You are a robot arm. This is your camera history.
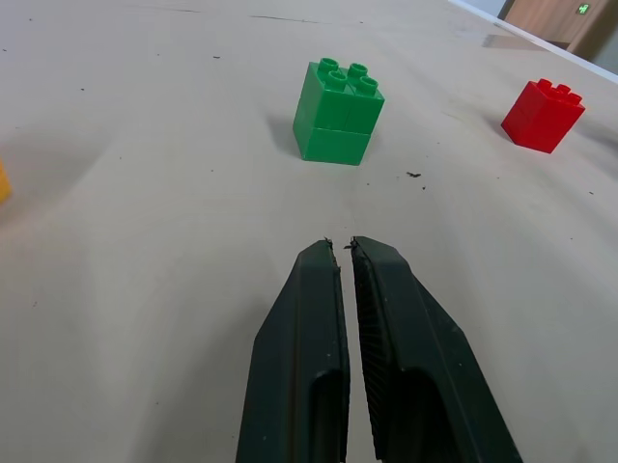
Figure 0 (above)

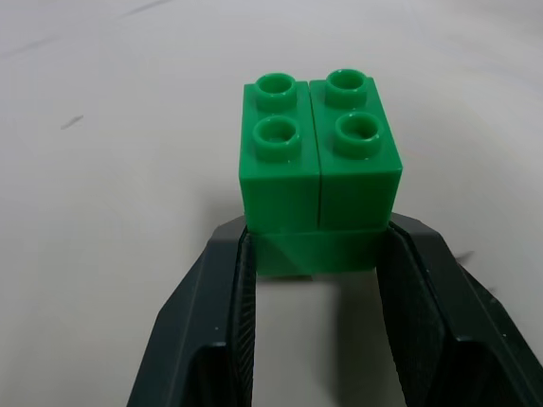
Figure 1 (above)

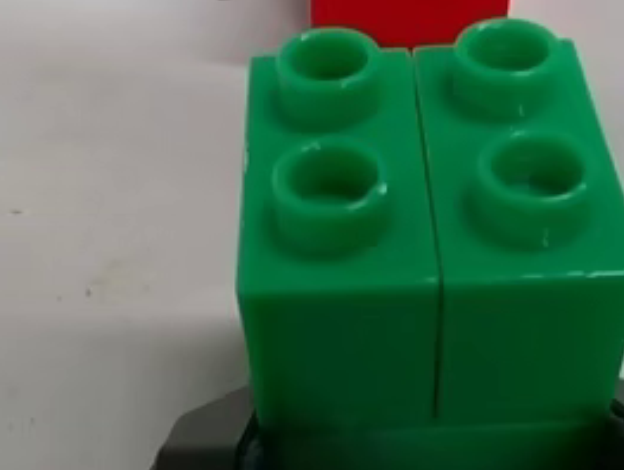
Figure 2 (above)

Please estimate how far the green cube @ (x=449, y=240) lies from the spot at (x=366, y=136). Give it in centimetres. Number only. 1.7
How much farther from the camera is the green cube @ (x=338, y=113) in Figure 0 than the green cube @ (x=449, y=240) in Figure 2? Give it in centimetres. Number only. 9.6
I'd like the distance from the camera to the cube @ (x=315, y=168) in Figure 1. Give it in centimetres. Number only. 7.6
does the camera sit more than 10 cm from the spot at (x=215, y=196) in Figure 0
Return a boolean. True
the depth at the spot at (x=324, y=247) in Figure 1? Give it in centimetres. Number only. 9.3
